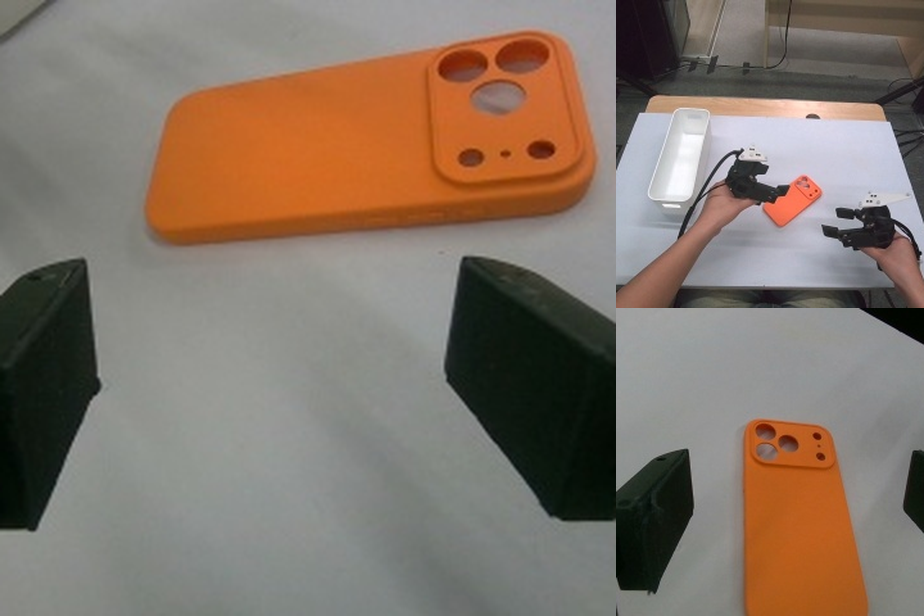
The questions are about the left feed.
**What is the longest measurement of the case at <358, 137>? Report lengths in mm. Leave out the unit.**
150

